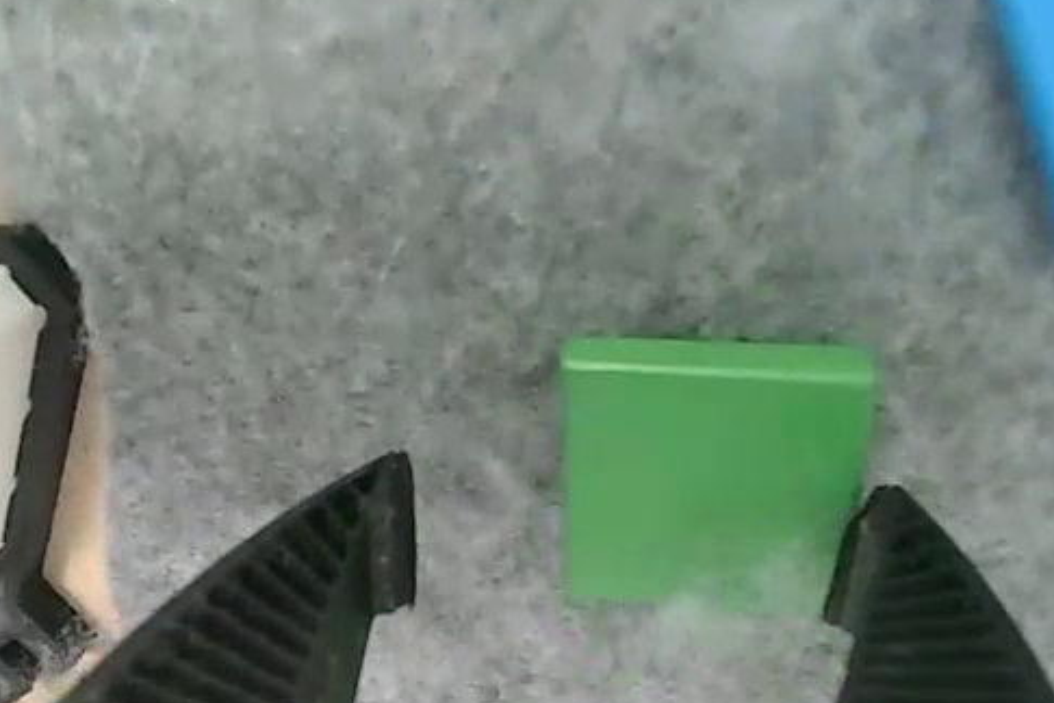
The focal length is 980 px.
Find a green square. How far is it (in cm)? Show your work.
Pixel: (716, 454)
Edge pixels: (565, 472), (860, 482)
Size in the image = sqrt((860 - 565)**2 + (482 - 472)**2) = 295 px
Actual size ~ 3.4 cm
Distance = focal length * actual size / size in the image = 980 * 3.4 / 295 = 11.3 cm
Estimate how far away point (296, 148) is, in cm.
12.1
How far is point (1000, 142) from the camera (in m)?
0.11
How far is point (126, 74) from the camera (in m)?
0.12
